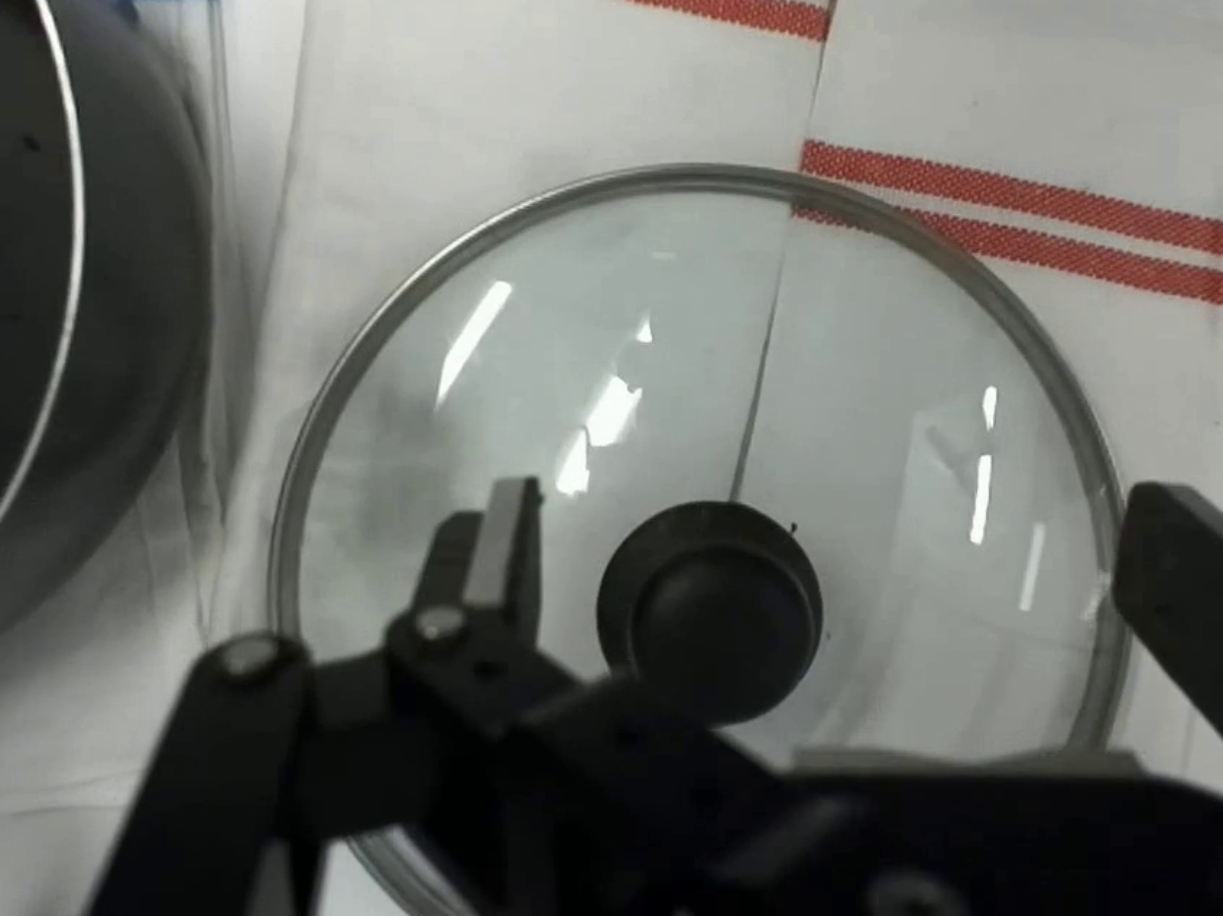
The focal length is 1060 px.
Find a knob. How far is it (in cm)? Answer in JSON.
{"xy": [717, 619], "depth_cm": 26.1}
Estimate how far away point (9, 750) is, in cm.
31.1
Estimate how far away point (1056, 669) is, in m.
0.314
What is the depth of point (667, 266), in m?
0.310
